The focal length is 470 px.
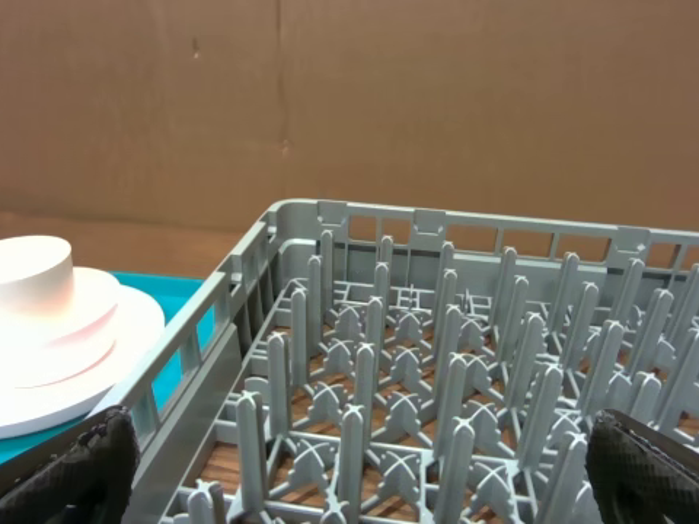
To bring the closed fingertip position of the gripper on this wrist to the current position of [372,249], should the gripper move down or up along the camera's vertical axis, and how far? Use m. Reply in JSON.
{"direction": "up", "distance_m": 0.047}

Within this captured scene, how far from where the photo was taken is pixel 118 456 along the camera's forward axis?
9.0 cm

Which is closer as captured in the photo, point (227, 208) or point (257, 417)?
point (257, 417)

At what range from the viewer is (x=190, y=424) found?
0.925 feet

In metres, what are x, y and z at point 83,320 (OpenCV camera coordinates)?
(-0.198, 0.044, 0.355)

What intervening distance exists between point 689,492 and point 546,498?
23.0cm

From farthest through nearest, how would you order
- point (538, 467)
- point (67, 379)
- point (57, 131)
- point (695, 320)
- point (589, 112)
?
1. point (57, 131)
2. point (589, 112)
3. point (695, 320)
4. point (67, 379)
5. point (538, 467)

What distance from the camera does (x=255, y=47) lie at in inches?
21.33

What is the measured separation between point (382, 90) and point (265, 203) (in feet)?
0.681

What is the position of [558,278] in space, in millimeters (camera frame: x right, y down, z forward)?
(201, 16, 450)

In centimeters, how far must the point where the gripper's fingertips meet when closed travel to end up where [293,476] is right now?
20.6

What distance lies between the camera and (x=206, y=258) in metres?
0.572

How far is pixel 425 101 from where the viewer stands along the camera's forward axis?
1.780 ft

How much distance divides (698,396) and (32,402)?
479 millimetres

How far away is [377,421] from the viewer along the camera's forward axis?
13.45 inches

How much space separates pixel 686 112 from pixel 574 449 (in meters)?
0.452

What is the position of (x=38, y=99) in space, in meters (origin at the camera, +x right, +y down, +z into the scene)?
(-0.398, -0.208, 0.607)

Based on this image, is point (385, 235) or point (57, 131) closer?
point (385, 235)

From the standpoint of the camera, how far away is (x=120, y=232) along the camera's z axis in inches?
25.03

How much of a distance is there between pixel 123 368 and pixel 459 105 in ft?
1.428

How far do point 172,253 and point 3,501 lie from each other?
54.8 centimetres

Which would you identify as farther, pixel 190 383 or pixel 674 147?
pixel 674 147

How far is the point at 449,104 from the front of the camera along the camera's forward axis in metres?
0.541

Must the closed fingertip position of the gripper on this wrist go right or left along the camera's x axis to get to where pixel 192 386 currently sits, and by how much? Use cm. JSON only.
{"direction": "left", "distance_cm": 9.6}

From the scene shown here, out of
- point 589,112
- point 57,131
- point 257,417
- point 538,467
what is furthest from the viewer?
point 57,131

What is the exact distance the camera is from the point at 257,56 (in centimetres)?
54.6

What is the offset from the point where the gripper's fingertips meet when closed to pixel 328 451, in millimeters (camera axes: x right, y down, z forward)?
(-15, 84, 200)
